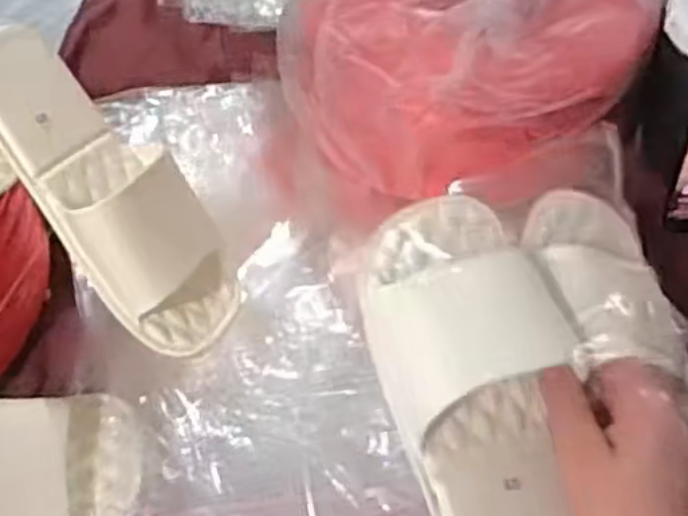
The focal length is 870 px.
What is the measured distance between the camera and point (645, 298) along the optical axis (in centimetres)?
50.7

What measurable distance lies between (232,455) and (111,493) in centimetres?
8.7

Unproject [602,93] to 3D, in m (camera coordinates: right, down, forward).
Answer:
(0.193, -0.123, 0.655)

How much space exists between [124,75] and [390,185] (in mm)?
335

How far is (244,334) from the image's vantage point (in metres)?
0.609

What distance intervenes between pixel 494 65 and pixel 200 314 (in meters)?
0.271

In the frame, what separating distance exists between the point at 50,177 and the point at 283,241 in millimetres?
184

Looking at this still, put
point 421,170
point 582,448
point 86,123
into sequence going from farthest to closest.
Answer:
point 421,170 → point 86,123 → point 582,448

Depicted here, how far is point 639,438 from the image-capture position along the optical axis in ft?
1.409

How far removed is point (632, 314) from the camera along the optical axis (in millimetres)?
492

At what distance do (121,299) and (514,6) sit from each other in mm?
336

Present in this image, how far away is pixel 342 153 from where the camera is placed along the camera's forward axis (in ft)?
2.323

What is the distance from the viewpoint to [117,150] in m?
0.630

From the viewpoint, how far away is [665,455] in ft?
1.411

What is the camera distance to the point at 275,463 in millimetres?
548

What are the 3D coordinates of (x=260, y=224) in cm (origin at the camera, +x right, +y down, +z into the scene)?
(-6.7, -2.7, 68.7)

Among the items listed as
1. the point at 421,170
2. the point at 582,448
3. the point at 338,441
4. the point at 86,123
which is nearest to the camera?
the point at 582,448

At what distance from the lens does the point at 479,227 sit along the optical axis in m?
0.506

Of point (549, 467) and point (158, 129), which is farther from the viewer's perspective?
point (158, 129)

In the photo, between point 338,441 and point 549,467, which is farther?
point 338,441

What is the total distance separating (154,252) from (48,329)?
0.142 m

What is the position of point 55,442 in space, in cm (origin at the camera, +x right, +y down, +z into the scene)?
(-18.6, 11.9, 55.0)

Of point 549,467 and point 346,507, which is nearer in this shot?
point 549,467
